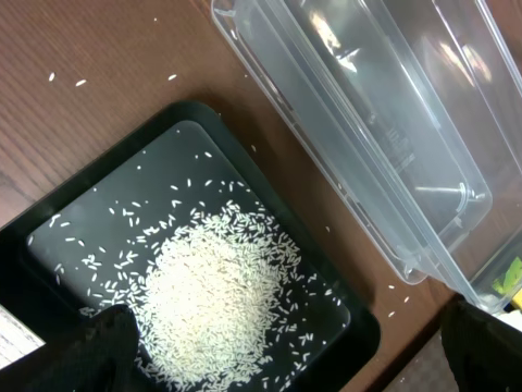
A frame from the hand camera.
Input: State whether the black tray @ (19,256) appears left or right of the gripper.
Output: Left.
Input: What distance along the pointing axis separates the jaws from the black tray @ (19,256)? In metres, please. No need to be exact.
Output: 0.14 m.
